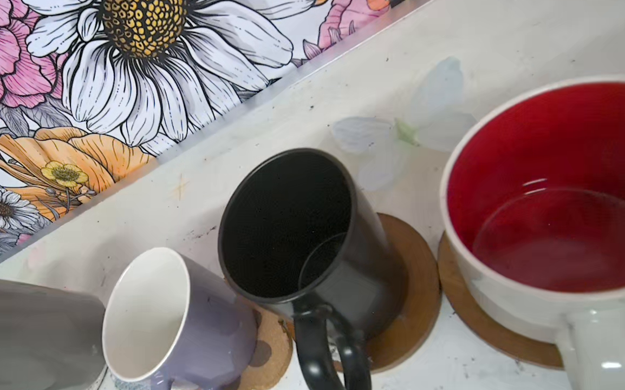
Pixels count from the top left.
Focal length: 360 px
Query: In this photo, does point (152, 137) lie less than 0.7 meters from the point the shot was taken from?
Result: Yes.
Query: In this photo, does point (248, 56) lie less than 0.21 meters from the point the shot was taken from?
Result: No.
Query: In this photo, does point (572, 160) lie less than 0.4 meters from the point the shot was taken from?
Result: Yes.
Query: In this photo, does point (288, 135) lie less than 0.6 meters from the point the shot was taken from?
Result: Yes.
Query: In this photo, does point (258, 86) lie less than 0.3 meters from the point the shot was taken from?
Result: No.
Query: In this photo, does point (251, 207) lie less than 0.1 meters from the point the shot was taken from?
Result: No.
